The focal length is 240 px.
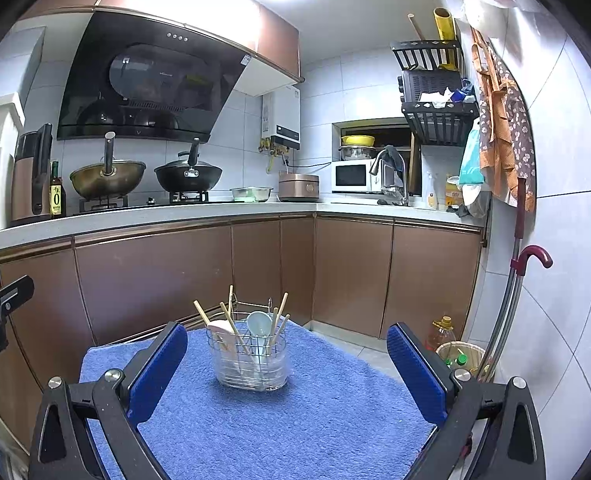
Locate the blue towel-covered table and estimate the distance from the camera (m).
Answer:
(291, 432), 0.289 m

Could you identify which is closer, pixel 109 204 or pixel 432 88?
pixel 109 204

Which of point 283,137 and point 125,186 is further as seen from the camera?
point 283,137

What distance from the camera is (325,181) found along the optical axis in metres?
1.88

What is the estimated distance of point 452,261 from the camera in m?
0.94

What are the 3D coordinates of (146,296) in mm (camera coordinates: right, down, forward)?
(-452, 165, 609)

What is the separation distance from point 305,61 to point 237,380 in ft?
7.93

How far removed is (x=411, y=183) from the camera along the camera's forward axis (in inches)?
57.27

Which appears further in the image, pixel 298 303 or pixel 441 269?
pixel 298 303

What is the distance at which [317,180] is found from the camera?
5.655 feet

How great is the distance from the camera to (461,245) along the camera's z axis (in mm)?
907

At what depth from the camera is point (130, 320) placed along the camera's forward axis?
1.837 ft

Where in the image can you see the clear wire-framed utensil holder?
(252,361)

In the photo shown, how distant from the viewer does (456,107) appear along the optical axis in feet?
2.59

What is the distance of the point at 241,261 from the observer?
93.3cm

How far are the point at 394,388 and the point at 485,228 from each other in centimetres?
77.6

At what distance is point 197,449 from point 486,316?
1.05 metres

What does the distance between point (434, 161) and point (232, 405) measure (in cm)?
170.5

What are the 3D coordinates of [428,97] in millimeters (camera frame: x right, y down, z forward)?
(678, -735, 920)
